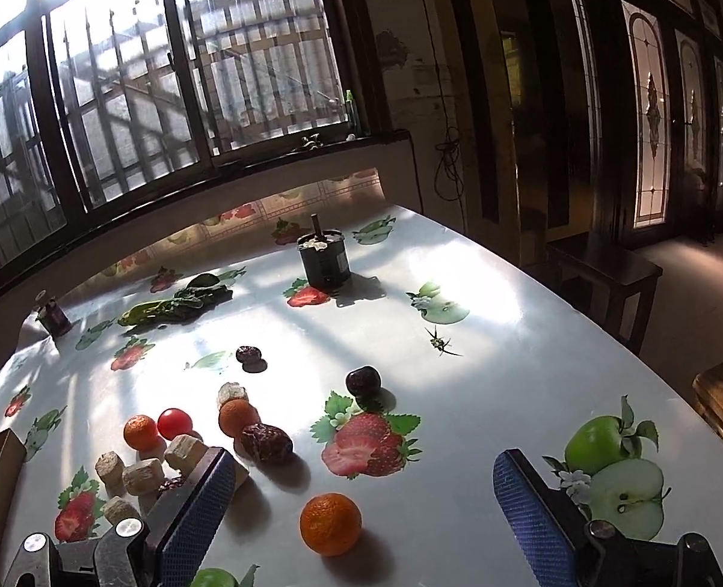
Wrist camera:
Q1. What's the depth of the surface at 304,176 in this frame?
(1) 45.4 cm
(2) 131.1 cm
(3) 26.7 cm
(4) 77.1 cm
A1. (2)

Q2. Quick one: depth of the surface at 524,354?
(1) 27.8 cm
(2) 42.2 cm
A2. (1)

Q3. At what distance from the camera does the surface at 574,131 appear?
(1) 249.5 cm
(2) 115.7 cm
A3. (2)

